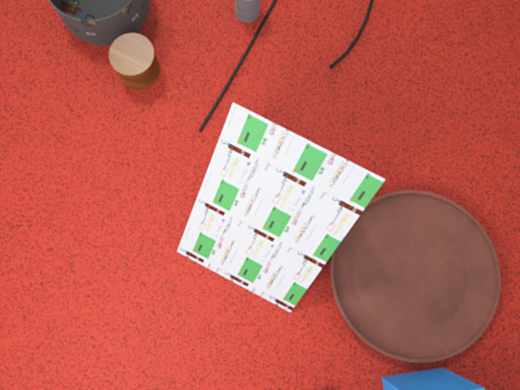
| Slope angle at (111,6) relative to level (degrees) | 0 |
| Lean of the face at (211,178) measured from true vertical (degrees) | 43 |
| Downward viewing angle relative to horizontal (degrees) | 81 |
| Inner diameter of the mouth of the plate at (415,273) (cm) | 18.3 |
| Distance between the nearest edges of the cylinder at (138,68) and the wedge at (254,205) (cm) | 12.7 |
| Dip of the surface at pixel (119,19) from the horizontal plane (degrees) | 90 |
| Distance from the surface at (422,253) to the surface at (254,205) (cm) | 21.7 |
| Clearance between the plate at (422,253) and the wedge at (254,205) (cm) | 0.7 |
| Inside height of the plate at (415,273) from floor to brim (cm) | 1.5 |
